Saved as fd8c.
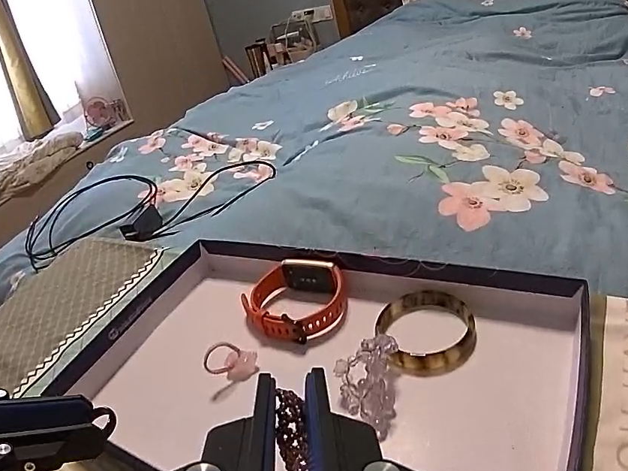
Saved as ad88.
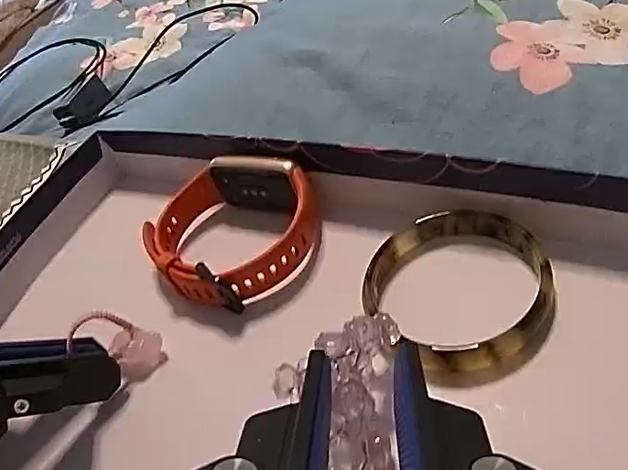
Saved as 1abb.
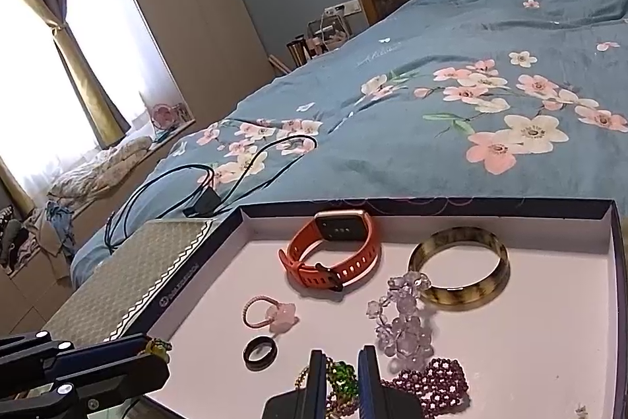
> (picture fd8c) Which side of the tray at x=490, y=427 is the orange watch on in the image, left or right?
left
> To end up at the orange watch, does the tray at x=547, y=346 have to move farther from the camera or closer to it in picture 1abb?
farther
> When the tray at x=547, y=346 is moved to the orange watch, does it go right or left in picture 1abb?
left
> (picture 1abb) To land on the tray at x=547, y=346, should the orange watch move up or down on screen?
down
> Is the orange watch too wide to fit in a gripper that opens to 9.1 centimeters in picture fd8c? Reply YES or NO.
NO
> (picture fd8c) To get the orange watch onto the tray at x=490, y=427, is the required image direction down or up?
down
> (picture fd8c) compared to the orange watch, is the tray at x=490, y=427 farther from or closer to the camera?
closer
